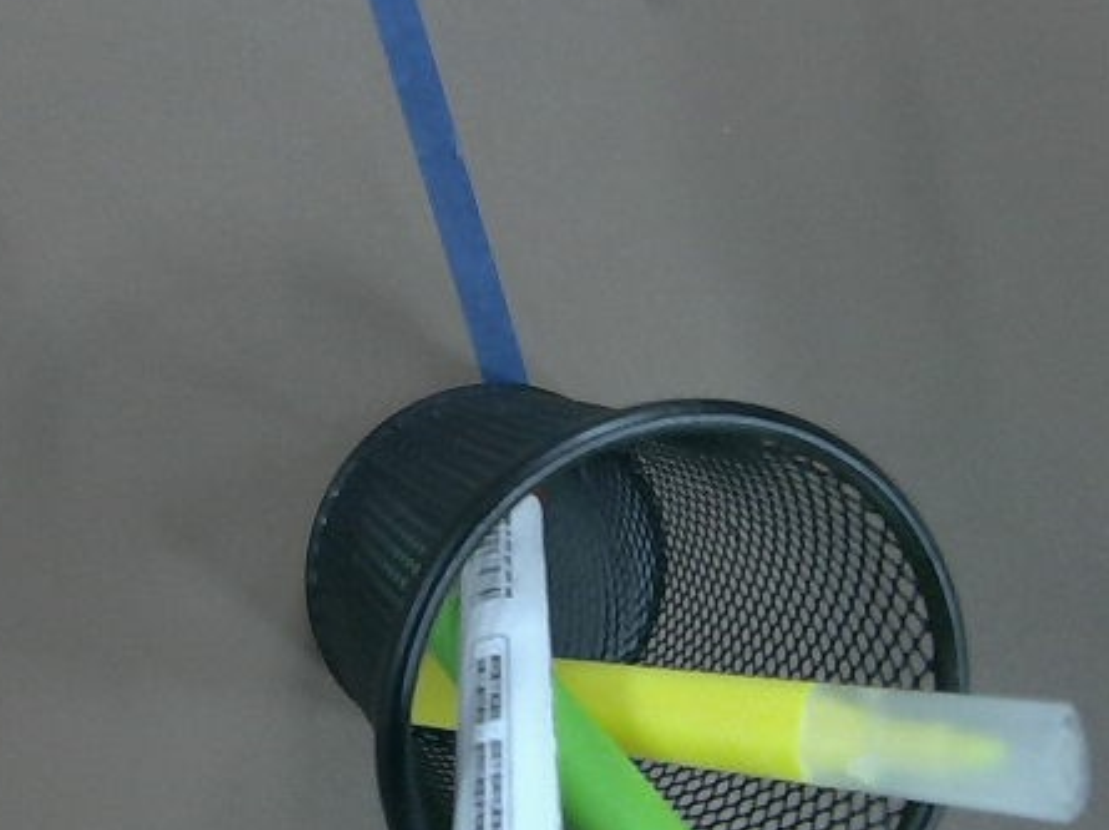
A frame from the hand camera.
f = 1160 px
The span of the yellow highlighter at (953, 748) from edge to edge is 0.015m.
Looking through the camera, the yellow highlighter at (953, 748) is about 0.160m away.
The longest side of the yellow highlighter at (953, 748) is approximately 0.074m.
